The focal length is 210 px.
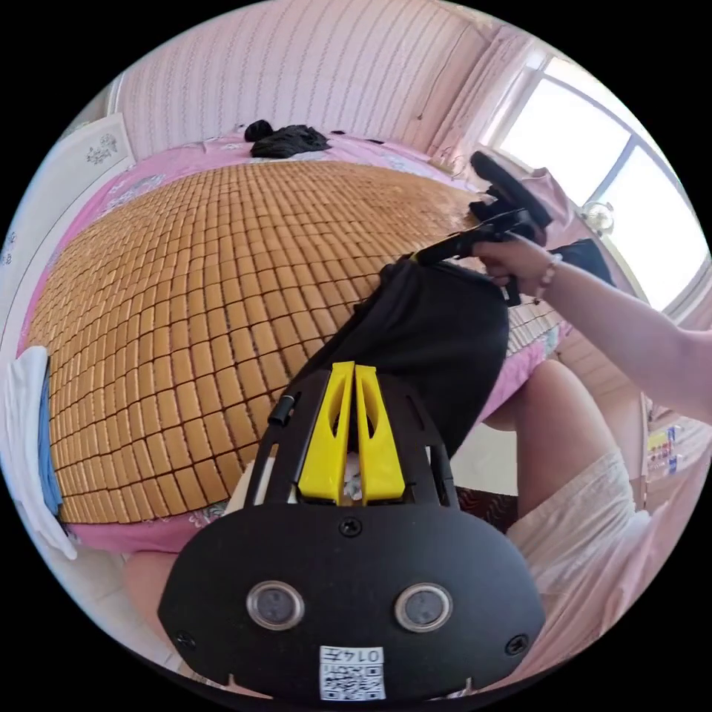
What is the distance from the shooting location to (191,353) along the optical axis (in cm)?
16.0

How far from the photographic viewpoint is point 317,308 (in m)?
0.215

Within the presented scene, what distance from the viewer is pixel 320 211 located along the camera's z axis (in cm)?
30.8

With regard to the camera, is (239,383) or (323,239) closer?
(239,383)

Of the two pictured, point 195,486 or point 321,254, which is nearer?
point 195,486

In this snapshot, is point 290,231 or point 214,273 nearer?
point 214,273

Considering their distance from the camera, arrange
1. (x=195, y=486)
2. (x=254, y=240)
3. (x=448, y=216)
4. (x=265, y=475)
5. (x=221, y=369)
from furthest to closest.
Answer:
1. (x=448, y=216)
2. (x=254, y=240)
3. (x=221, y=369)
4. (x=195, y=486)
5. (x=265, y=475)

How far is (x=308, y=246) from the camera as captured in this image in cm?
25.5

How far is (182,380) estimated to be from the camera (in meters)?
0.147

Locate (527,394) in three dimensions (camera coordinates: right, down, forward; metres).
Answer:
(0.294, 0.055, 0.292)

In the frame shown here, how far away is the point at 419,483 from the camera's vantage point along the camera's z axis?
0.060 metres

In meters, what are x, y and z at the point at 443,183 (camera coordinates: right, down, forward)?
(0.363, -0.768, 0.653)

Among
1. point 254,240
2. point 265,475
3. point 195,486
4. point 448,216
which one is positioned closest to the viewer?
point 265,475

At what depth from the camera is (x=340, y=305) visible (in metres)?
0.225

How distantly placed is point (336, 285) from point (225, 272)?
13.6 centimetres

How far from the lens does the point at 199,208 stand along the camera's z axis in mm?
249

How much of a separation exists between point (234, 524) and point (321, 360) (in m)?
0.147

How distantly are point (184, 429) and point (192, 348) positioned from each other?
0.076 metres

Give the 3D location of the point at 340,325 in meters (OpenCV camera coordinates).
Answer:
(-0.020, -0.039, 0.214)

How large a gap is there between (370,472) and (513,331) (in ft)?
1.178

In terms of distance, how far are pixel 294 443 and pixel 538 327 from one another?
1.594 ft

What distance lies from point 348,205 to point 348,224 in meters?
0.085

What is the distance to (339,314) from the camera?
8.63 inches
